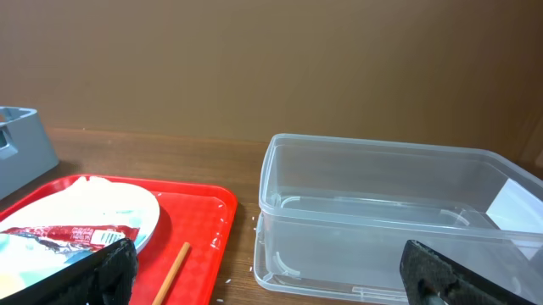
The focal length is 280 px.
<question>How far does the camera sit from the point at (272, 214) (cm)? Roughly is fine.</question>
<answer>25 centimeters.</answer>
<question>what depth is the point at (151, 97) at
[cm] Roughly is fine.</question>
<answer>61 centimeters.</answer>
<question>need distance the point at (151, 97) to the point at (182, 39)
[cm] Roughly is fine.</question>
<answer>15 centimeters.</answer>
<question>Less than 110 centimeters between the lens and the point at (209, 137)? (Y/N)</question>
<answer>Y.</answer>
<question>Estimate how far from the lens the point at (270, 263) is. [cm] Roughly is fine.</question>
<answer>30 centimeters.</answer>
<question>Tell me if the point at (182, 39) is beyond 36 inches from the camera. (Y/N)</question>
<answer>N.</answer>
